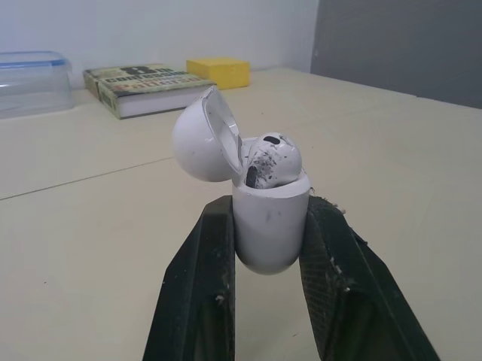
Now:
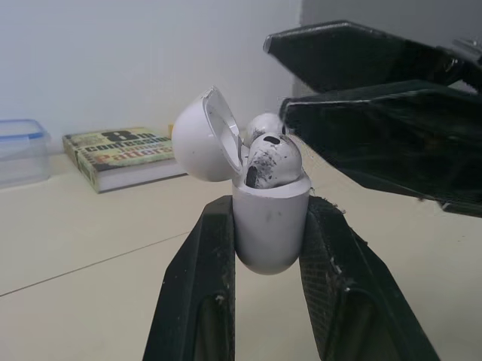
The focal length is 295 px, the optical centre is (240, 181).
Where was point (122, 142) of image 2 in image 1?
[140, 75]
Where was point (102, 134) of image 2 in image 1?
[121, 69]
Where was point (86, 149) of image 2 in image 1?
[107, 80]
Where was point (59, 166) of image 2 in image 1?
[82, 98]
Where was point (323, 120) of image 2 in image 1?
moved
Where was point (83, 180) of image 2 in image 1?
[105, 109]
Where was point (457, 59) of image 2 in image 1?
moved
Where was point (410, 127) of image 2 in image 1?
moved
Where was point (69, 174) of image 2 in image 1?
[91, 104]
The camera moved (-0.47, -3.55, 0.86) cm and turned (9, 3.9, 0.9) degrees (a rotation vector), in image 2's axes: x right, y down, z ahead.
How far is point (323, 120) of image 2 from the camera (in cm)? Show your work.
Match in image 1: it moved, so can't triangulate
Depth: about 7.3 cm
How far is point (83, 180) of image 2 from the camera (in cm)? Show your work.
Match in image 1: (105, 109)
Lens distortion: small
Corrected for the turn = (105, 109) rotated by (-9, -3.9, -0.9) degrees = (83, 157)
Disparity in y = 157 - 180 = -23 px
Pixels from centre = 157 - 181 = -24 px
Depth = (focal length * move down - pixels from centre * move ahead) / disparity = (295 * (-3.55) - (-24) * 0.86) / (-23) = (-1047.25 - (-20.64)) / (-23) = -1026.61 / (-23) = 44.6 cm
